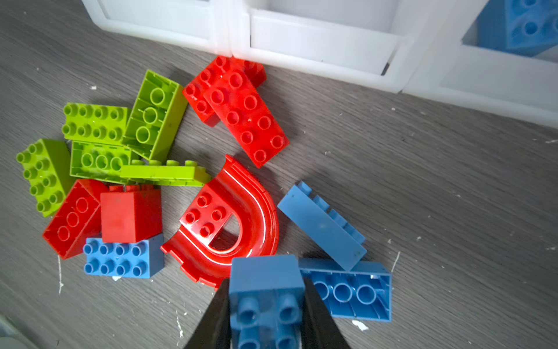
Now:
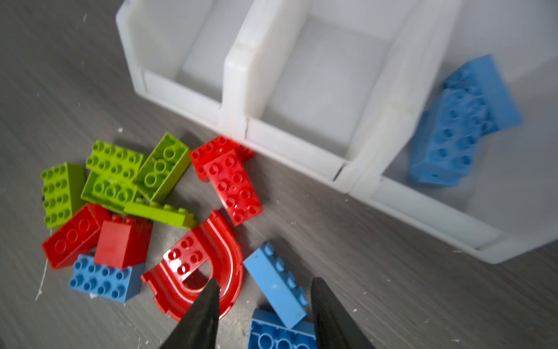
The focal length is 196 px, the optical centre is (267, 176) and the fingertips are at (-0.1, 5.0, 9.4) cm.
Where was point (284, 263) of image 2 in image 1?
[325, 201]
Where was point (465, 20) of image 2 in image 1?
out of view
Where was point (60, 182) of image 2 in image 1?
[41, 162]
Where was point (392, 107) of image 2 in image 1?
out of view
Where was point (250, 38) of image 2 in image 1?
out of view
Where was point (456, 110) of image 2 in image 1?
out of view
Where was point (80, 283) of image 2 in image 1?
[97, 267]
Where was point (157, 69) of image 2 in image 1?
out of view
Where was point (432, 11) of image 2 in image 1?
out of view
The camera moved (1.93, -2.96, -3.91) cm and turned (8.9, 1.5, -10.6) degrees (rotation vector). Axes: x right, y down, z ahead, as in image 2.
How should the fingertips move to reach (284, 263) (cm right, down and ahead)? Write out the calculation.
Same point in image 1: (325, 201)
Lens distortion: small
Without the rotation = (325, 201) rotated by (-8.9, -1.5, 10.6) degrees = (313, 243)
Parallax in x = 313 - 284 = 29 px
Pixels from centre = 313 - 267 = 46 px
Depth = (focal length * move right - pixels from centre * move ahead) / parallax = (196 * 1.93 - 46 * (-3.91)) / 29 = (378.28 - (-179.86)) / 29 = 558.14 / 29 = 19.2 cm
Right of the camera ~ 1.7 cm
Down from the camera ~ 8.0 cm
Offset = (right, down, depth) - fingertips = (1.7, 8.0, 19.2) - (-0.1, 5.0, 9.4) = (1.8, 3.0, 9.8) cm
Is that point where the fingertips would close? no
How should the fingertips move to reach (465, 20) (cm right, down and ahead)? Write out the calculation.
Same point in image 1: out of view, so can't triangulate
Estimated depth ~ 16.7 cm
Right of the camera ~ 16.9 cm
Down from the camera ~ -12.4 cm
Offset = (right, down, depth) - fingertips = (16.9, -12.4, 16.7) - (-0.1, 5.0, 9.4) = (17.0, -17.4, 7.3) cm
Is that point where the fingertips would close? no
